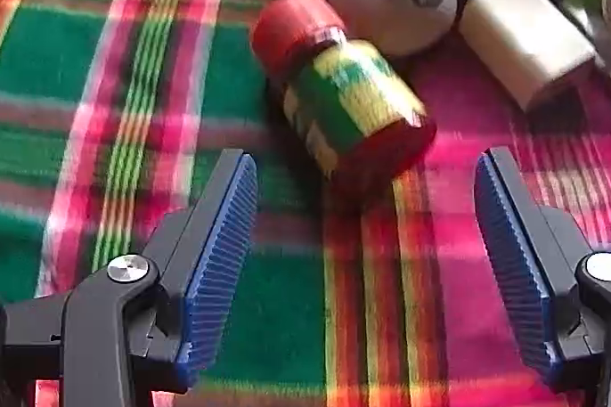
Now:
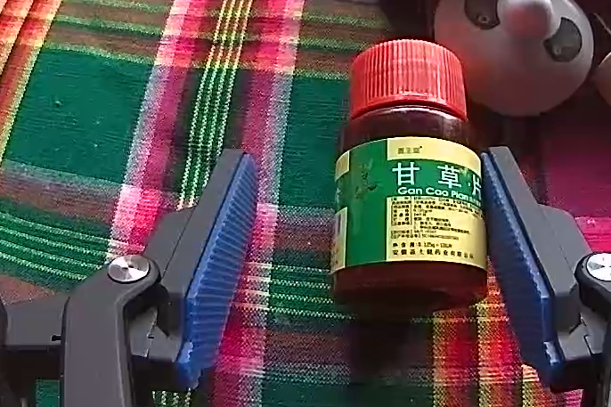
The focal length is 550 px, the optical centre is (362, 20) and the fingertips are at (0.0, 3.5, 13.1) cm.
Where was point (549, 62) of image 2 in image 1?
[416, 10]
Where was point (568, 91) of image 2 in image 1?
[435, 35]
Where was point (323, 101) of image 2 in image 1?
[238, 42]
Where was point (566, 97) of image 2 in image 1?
[434, 40]
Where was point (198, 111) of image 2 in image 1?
[140, 51]
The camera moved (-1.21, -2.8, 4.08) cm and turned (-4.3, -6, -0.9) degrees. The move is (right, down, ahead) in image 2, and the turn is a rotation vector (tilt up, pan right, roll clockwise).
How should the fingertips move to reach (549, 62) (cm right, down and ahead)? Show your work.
Same point in image 1: (416, 10)
Lens distortion: small
With the camera's turn undone = (416, 10) rotated by (4.3, 6, 0.9) degrees = (476, -31)
Shift in y = -31 - 62 = -93 px
Pixels from centre = -31 - 20 = -51 px
Depth = (focal length × move down - pixels from centre × move ahead) / shift = (550 × (-2.8) - (-51) × 4.08) / (-93) = (-1540 - (-208.08)) / (-93) = -1331.92 / (-93) = 14.3 cm
Right of the camera ≈ 5.1 cm
Down from the camera ≈ 1.1 cm
From the fingertips = (right, down, depth) - fingertips = (5.1, 1.1, 14.3) - (0.0, 3.5, 13.1) = (5.1, -2.4, 1.2) cm
Would closing now pinch that exact spot? no
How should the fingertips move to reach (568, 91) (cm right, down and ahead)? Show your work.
Same point in image 1: (435, 35)
Lens distortion: small
With the camera's turn undone = (435, 35) rotated by (4.3, 6, 0.9) degrees = (495, -5)
Shift in y = -5 - 91 = -96 px
Pixels from centre = -5 - 20 = -25 px
Depth = (focal length × move down - pixels from centre × move ahead) / shift = (550 × (-2.8) - (-25) × 4.08) / (-96) = (-1540 - (-102)) / (-96) = -1438 / (-96) = 15.0 cm
Right of the camera ≈ 5.9 cm
Down from the camera ≈ 2.0 cm
From the fingertips = (right, down, depth) - fingertips = (5.9, 2.0, 15.0) - (0.0, 3.5, 13.1) = (5.9, -1.5, 1.9) cm
Would closing now pinch that exact spot? no
